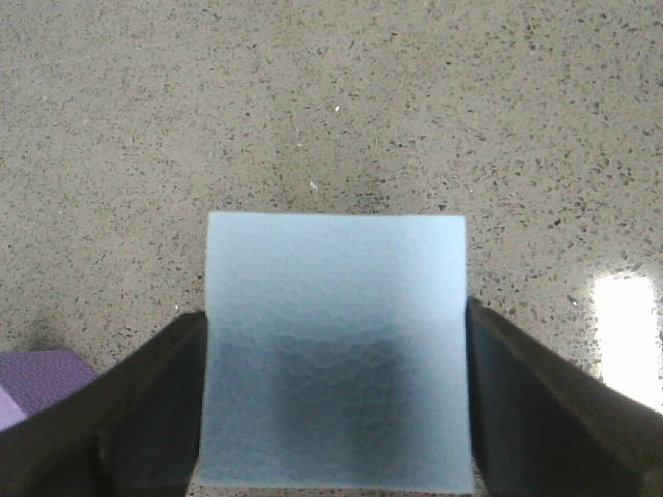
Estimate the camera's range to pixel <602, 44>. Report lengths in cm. 24.0 cm
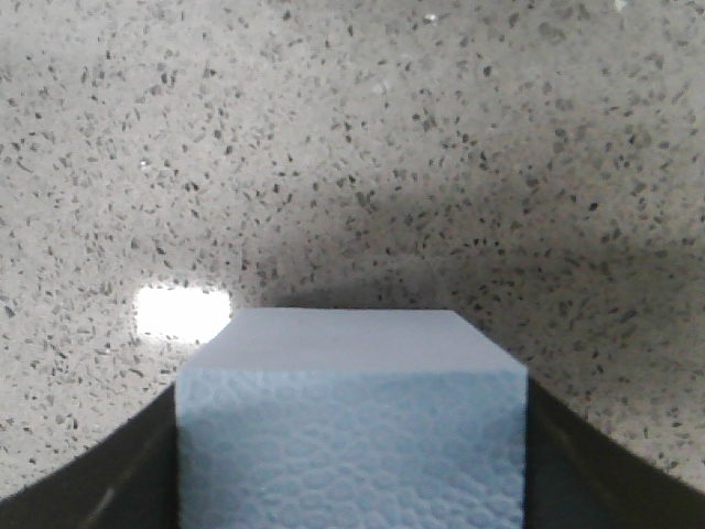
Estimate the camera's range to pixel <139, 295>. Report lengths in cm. 16.0 cm
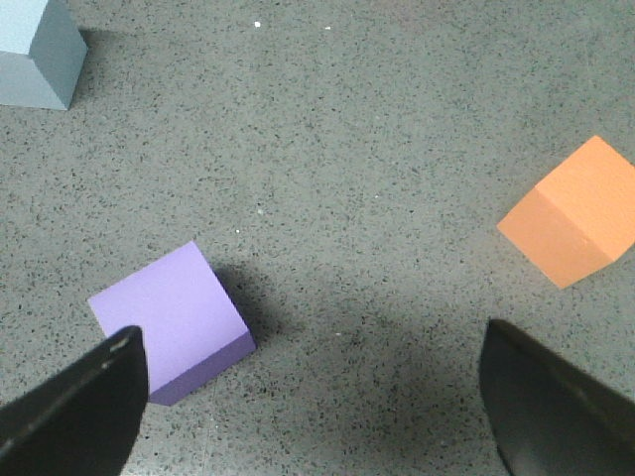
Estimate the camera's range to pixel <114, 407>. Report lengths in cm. 9.9 cm
